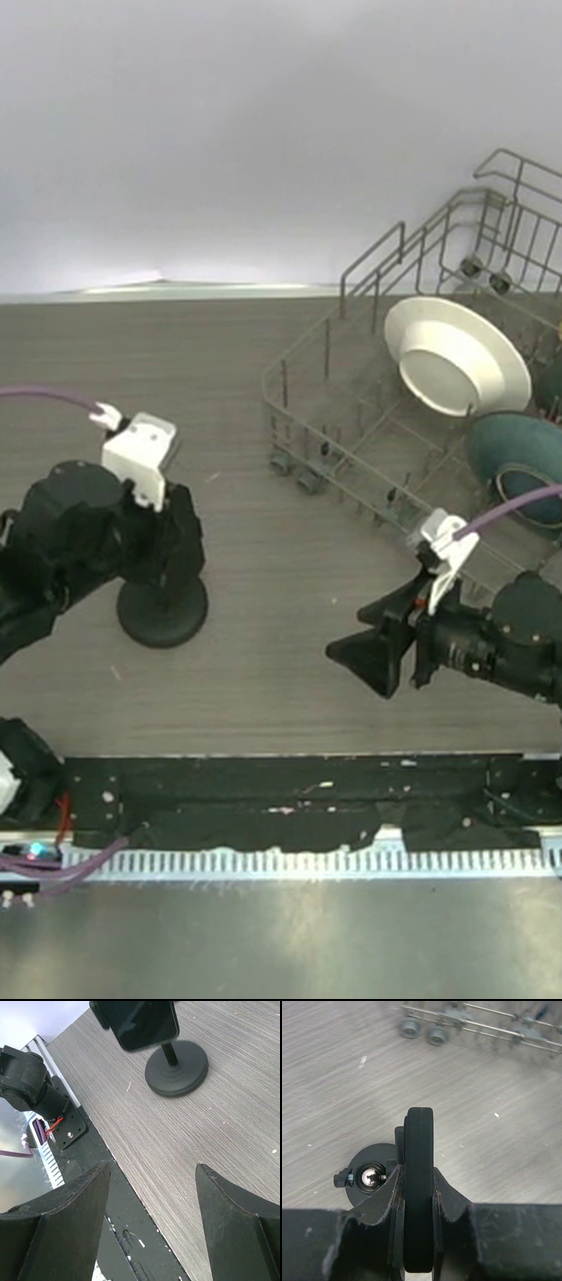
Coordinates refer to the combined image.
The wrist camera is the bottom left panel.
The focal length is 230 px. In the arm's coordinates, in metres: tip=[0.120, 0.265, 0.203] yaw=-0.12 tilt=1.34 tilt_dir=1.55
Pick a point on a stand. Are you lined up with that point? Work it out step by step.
Stand: pixel (176, 1070)
Spot straight below the gripper: (207, 1209)
Error right in the picture ≈ -0.027 m
Error up in the picture ≈ 0.227 m
Picture right, in the arm's axes = (cos(yaw), sin(yaw)) = (cos(-0.12), sin(-0.12)) = (0.993, -0.120)
Picture up, in the arm's axes = (-sin(yaw), cos(yaw)) = (0.120, 0.993)
Move = error right * picture right + error up * picture up = -0.027 * (0.993, -0.120) + 0.227 * (0.120, 0.993) = (0.000, 0.229) m
Goal = tip + move = (0.120, 0.265) + (0.000, 0.229) = (0.120, 0.494) m
Length of the move = sqrt(0.000^2 + 0.229^2) = 0.229 m
Lined up (within 0.02 m)? 0.229 >= 0.02, so no
